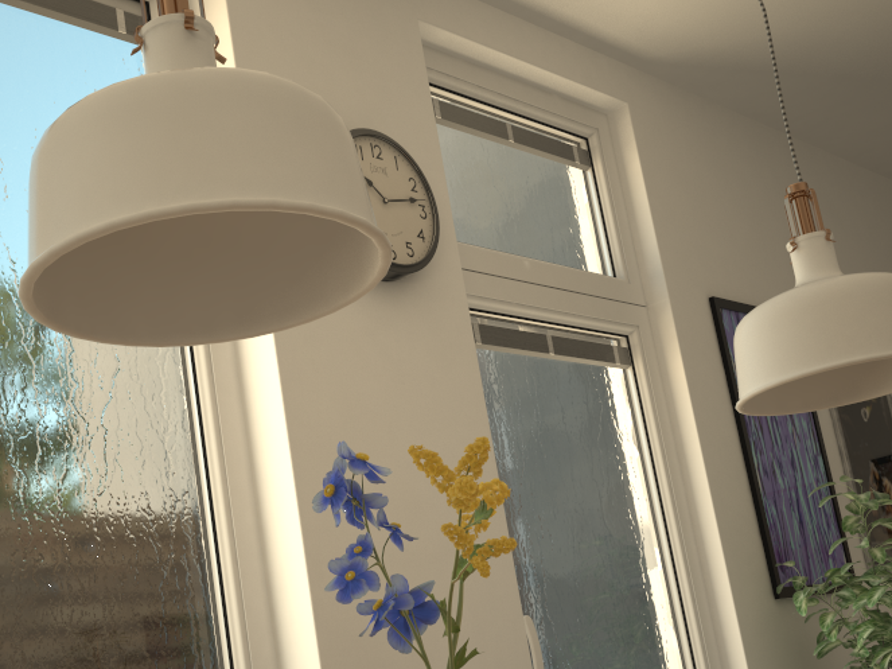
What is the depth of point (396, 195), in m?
2.843
